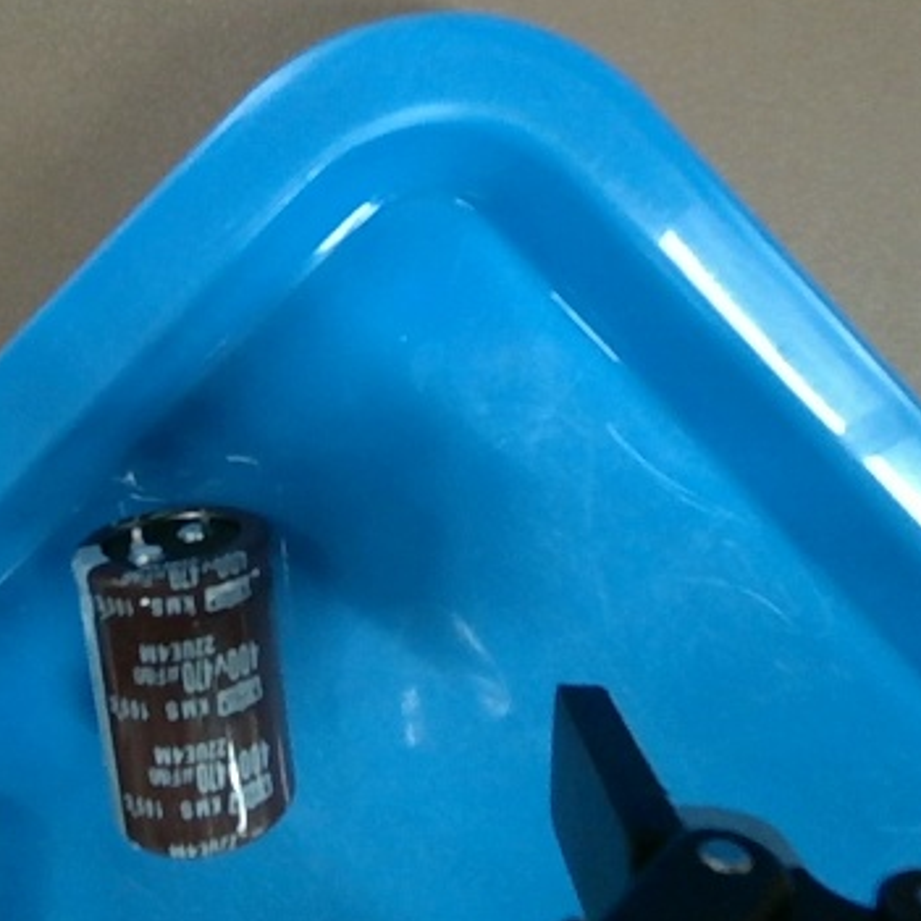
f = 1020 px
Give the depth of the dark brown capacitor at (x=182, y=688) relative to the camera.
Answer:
14.6 cm
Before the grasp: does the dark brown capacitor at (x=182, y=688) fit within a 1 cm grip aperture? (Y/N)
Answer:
N
